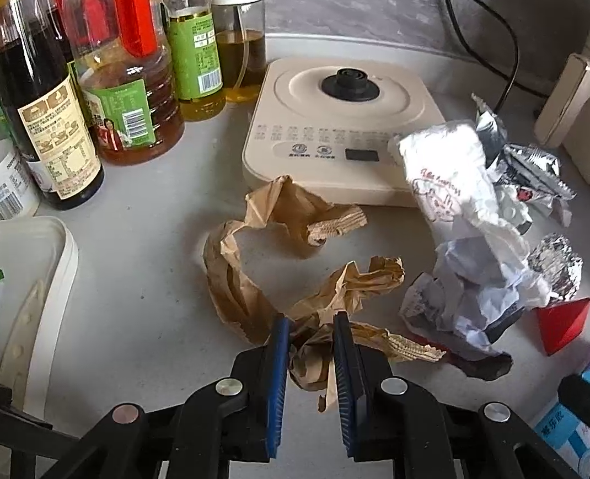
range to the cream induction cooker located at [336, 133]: 0.250 metres
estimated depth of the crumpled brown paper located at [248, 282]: 0.170 metres
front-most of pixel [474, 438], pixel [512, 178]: pixel [474, 438]
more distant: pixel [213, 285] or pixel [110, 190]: pixel [110, 190]
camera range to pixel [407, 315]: 0.169 metres
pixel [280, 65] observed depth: 0.330 metres
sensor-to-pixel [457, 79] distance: 0.355 metres
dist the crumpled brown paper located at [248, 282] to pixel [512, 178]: 0.197 metres
